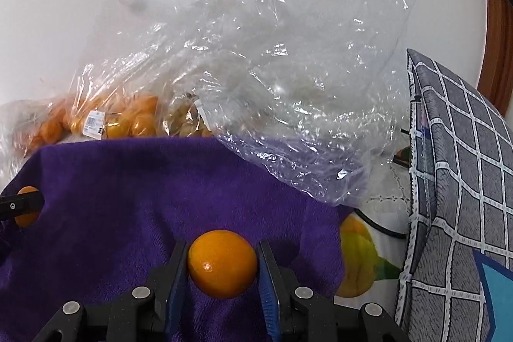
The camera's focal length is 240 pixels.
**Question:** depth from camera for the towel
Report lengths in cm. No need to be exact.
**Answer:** 20 centimeters

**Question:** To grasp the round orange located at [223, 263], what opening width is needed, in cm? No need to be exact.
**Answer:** 3 centimeters

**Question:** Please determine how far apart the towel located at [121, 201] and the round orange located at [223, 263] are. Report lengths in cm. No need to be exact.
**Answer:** 14 centimeters

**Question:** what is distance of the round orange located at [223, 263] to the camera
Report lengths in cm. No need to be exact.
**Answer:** 10 centimeters

